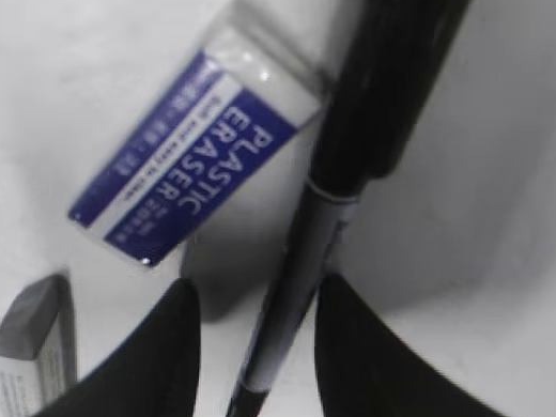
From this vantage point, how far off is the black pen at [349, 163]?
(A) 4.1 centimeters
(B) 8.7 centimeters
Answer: B
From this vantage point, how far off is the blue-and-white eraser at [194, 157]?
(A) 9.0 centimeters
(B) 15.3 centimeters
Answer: A
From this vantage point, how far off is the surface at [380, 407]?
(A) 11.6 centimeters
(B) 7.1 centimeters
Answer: B
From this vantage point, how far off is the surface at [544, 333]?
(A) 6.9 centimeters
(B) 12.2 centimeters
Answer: B
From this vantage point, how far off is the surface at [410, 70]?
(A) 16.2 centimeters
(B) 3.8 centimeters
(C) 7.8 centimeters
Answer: C
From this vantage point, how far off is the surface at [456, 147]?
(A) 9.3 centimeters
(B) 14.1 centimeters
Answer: A
